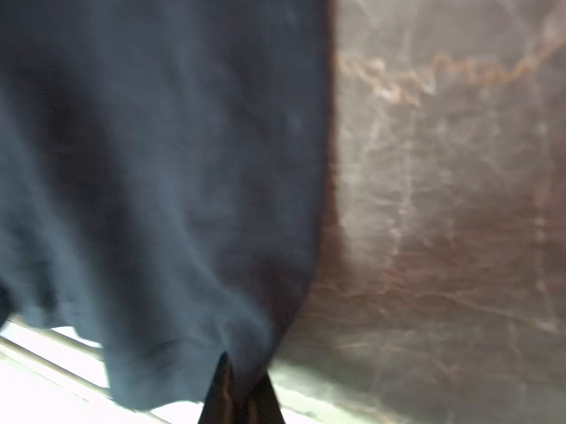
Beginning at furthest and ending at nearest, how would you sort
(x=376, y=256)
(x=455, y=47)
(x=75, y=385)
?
(x=75, y=385) → (x=376, y=256) → (x=455, y=47)

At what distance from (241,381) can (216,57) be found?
76mm

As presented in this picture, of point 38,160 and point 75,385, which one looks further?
point 75,385

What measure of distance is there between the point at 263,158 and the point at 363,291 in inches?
1.73

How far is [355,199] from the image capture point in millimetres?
73

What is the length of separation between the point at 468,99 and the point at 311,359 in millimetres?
81

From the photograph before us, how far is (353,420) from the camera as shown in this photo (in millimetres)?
104

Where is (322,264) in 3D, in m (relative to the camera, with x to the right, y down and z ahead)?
(0.010, 0.014, 0.085)

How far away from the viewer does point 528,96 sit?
5.7 cm

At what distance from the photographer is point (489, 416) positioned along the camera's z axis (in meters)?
0.087

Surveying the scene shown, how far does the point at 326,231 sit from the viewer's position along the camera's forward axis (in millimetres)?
80

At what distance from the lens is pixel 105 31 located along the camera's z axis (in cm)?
6.1

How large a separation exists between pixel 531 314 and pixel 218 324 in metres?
0.079

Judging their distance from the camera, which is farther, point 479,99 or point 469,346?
point 469,346

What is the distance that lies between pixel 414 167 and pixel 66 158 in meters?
0.089

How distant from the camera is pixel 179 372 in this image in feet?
0.393

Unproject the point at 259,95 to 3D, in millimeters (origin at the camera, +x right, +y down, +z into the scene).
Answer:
(-5, -24, 62)

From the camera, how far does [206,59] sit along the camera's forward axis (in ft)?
0.190

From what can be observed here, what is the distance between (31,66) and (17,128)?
16 millimetres

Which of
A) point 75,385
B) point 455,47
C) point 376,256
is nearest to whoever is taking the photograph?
point 455,47

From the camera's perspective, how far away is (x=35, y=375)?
188 millimetres

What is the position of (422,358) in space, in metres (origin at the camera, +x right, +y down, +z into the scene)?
(0.036, 0.037, 0.087)
